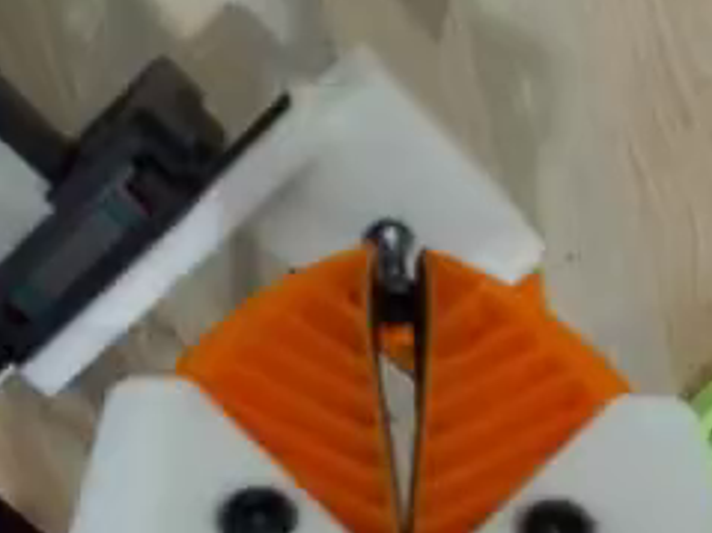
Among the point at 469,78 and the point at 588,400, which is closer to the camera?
the point at 588,400

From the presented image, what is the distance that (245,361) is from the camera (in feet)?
0.551

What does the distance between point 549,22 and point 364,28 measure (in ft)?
0.210

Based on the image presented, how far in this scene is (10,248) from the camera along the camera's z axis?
19.4 cm

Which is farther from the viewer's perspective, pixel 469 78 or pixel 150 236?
pixel 469 78

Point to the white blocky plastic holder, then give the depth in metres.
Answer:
[341, 129], 0.200 metres

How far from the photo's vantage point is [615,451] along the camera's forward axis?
150 mm

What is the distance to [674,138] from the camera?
38.9 centimetres

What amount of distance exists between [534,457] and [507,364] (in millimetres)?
21

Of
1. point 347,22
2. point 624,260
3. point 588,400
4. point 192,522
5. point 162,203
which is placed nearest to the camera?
point 192,522

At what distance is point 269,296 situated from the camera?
0.179m

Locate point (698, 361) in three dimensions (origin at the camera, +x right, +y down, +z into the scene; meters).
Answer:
(0.132, 0.037, 0.419)

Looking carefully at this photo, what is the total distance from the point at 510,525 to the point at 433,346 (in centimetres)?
4.2

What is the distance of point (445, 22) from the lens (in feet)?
1.225

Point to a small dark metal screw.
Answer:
(388, 254)

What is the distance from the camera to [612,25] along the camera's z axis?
0.375 m

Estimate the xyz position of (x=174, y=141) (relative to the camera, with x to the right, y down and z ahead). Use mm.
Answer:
(-32, -22, 195)

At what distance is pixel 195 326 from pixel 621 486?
28.4 cm

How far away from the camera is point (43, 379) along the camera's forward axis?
204mm
